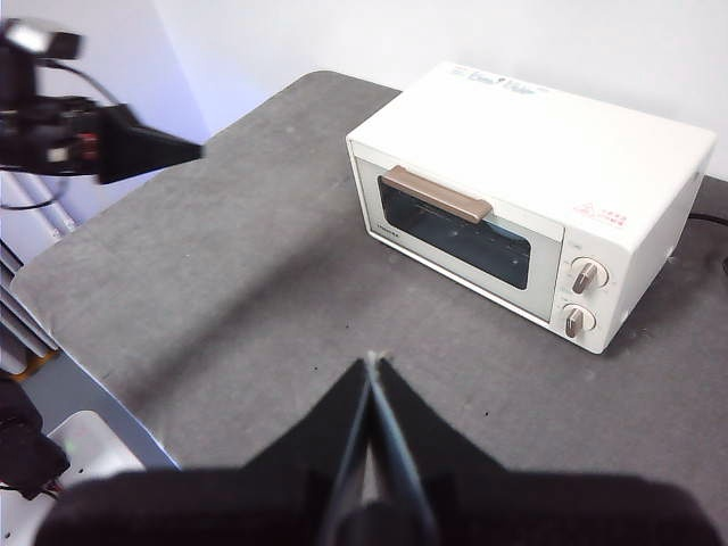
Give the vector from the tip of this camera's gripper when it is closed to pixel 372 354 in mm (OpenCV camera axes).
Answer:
(-1, 81, 526)

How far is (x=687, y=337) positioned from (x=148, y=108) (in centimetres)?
143.2

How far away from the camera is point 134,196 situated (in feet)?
3.11

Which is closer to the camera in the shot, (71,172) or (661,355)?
(71,172)

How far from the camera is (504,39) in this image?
0.85 metres

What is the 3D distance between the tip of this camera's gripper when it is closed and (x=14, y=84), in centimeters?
44.6

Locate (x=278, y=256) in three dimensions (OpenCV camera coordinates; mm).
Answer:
(-148, -23, 798)

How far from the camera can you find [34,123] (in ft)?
1.41

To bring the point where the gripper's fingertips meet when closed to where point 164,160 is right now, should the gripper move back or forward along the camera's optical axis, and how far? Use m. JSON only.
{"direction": "forward", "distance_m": 0.345}

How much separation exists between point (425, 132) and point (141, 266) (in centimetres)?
50.5

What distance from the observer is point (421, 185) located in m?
0.57

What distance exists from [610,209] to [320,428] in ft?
1.54

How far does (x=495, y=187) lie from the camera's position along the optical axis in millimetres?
532

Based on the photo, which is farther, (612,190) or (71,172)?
(612,190)

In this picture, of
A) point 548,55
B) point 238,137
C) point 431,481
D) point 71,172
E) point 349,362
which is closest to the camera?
point 431,481

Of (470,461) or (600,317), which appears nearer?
(470,461)

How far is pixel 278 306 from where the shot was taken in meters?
0.73

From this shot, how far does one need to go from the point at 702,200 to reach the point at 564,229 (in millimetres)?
408

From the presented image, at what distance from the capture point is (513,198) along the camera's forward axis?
517mm

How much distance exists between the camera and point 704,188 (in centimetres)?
77.5

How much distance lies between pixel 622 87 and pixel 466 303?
16.38 inches

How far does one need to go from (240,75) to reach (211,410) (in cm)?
101.4

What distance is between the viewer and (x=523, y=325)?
657 mm

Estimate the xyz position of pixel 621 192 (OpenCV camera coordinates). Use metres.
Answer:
(0.242, -0.077, 0.503)

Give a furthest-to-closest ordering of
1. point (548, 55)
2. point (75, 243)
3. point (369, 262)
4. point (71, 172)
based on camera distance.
point (75, 243) > point (548, 55) > point (369, 262) > point (71, 172)

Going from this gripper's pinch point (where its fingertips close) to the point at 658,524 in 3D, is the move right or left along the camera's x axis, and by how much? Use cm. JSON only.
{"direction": "right", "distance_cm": 2.9}

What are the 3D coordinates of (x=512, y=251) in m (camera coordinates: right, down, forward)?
(0.155, -0.022, 0.571)
